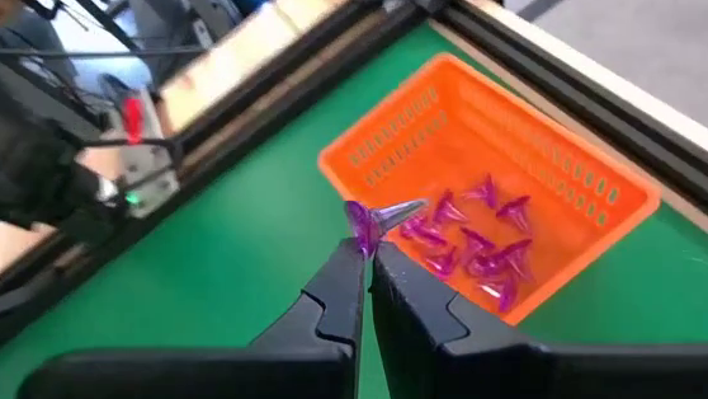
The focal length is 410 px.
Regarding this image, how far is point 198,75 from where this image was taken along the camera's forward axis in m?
0.476

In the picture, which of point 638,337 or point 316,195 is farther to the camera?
point 316,195

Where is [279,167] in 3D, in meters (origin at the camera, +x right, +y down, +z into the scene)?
(-0.066, -0.029, 0.363)

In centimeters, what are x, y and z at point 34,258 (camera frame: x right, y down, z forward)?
(-32.9, 6.1, 41.0)

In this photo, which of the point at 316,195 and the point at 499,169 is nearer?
the point at 499,169

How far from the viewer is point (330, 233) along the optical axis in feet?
1.031

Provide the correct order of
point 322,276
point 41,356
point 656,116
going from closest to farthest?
point 322,276
point 656,116
point 41,356

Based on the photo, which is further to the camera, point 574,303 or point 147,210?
point 147,210

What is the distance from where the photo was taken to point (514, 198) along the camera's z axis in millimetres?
266

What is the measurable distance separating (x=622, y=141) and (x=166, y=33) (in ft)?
7.451

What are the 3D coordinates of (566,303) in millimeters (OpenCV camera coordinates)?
(119, 58, 237)

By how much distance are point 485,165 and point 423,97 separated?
63 millimetres

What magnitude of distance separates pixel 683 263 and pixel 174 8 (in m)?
2.451

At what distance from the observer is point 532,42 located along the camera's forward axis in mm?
305

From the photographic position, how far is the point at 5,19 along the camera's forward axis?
1.029 m

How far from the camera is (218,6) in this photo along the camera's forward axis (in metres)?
1.246

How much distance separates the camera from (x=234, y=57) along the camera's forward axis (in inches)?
18.20

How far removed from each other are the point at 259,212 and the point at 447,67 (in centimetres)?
18.7

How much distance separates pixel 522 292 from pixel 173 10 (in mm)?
2400

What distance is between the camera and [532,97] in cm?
30.0

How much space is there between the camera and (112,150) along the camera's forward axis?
0.436m

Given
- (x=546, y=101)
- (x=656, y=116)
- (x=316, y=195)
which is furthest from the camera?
(x=316, y=195)

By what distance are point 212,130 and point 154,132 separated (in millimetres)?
66
